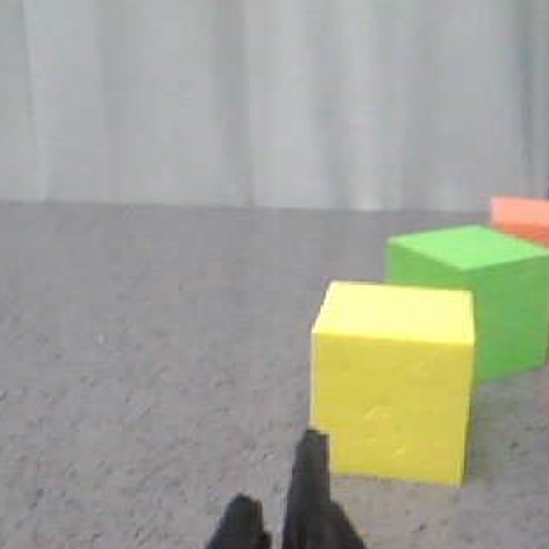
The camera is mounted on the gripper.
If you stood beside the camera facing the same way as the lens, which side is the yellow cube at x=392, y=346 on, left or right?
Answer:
right
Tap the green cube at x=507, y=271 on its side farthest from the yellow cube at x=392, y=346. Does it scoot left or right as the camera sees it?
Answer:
left
